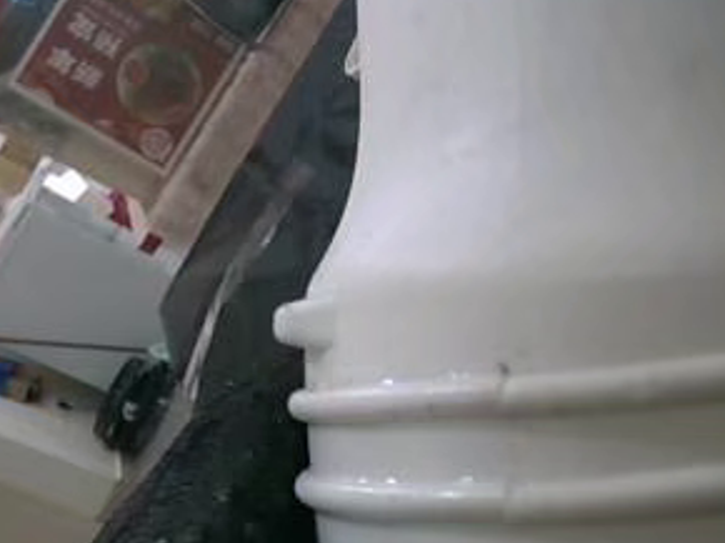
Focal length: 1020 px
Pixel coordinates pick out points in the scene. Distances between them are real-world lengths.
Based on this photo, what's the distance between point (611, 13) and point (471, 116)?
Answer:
11 millimetres
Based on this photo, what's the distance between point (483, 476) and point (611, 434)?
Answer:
8 millimetres
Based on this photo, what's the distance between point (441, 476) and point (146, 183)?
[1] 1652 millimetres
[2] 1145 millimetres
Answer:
2
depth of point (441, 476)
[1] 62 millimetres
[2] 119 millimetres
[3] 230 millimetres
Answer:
1
